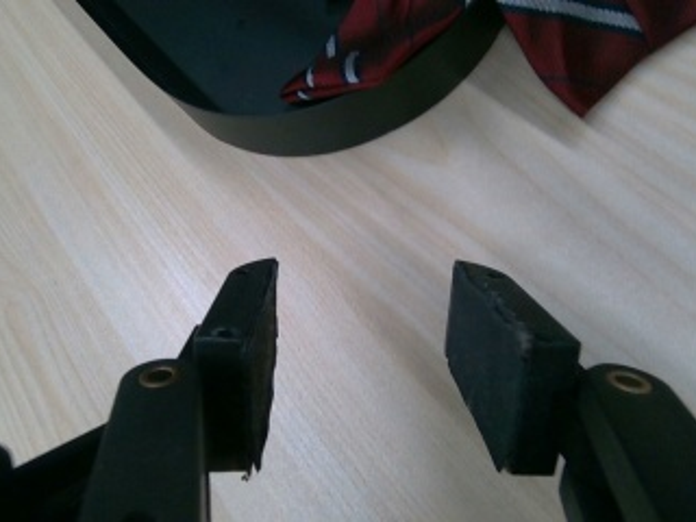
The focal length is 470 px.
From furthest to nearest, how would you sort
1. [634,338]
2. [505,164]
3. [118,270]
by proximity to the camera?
[118,270] > [505,164] > [634,338]

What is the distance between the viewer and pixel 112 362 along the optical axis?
176 mm

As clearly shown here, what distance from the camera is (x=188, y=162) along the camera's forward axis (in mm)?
191

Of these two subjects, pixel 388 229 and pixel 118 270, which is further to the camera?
pixel 118 270

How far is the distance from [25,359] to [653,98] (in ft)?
0.816

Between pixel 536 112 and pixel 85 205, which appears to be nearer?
pixel 536 112

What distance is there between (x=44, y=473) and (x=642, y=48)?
0.593 feet

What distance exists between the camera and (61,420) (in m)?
0.175

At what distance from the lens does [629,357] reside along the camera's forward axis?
13.6cm

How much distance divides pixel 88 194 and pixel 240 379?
0.170 m

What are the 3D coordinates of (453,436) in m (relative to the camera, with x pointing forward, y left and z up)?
(0.141, -0.031, -0.052)

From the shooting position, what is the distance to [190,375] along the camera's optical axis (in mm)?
68

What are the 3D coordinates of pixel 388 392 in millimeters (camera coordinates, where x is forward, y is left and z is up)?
(149, -12, -41)

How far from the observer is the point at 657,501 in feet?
0.163

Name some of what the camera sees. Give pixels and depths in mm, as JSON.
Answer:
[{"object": "cloth", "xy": [607, 38], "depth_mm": 145}, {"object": "tray wall", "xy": [336, 122], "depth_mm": 156}]

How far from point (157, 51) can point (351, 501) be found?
20.1cm

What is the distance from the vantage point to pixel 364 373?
0.499ft

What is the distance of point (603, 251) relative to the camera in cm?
14.5
